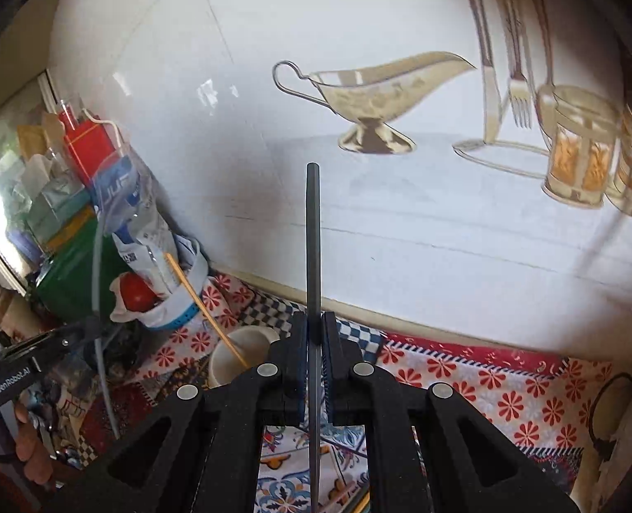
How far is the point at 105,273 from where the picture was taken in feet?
1.30

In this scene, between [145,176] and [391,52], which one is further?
[145,176]

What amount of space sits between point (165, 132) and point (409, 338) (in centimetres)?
40.0

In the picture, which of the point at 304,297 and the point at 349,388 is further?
the point at 304,297

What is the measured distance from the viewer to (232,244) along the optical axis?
38.3 cm

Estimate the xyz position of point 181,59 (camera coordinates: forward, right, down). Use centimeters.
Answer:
(16.3, -12.7, -18.9)

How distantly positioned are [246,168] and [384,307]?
22.0 centimetres

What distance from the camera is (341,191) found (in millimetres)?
205

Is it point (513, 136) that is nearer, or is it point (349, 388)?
point (349, 388)

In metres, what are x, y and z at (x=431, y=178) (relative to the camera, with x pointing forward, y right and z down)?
(0.154, 0.079, -0.053)

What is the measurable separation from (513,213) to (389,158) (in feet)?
0.32

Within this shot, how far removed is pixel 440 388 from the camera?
63mm

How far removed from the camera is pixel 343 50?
116 millimetres

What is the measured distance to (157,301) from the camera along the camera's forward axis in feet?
1.27

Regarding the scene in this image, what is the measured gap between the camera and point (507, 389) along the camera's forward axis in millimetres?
215

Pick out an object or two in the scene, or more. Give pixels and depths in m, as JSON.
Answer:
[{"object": "patterned cloth", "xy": [482, 381], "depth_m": 0.238}]

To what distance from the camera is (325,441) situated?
0.24 m

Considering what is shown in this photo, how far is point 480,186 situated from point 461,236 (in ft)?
0.15
